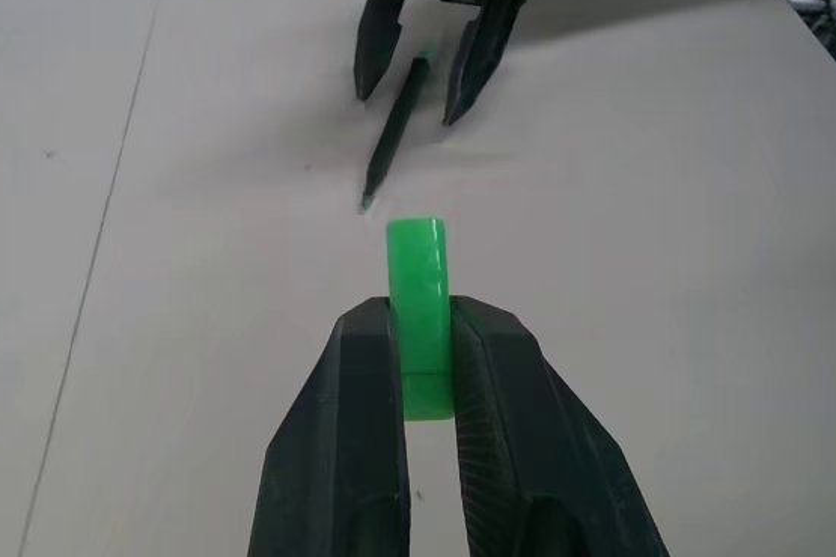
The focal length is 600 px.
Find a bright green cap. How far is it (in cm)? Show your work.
Location: (416, 238)
Endpoints: (414, 218), (427, 420)
Apparent size = √((427 − 414)² + (420 − 218)²) = 202 px
Actual size ≈ 3.2 cm
Depth = focal length × actual size / apparent size = 600 × 3.2 / 202 = 9.5 cm
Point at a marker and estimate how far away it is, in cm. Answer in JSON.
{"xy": [405, 101], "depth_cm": 31.6}
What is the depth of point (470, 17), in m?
0.345
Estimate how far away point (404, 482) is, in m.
0.061
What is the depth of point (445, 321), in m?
0.094
